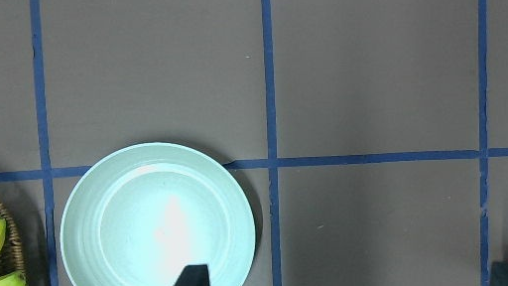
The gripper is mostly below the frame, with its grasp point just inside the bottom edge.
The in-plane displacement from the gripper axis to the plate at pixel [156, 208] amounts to 19 centimetres left and 8 centimetres down.
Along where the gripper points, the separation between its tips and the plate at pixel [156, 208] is 32 centimetres.
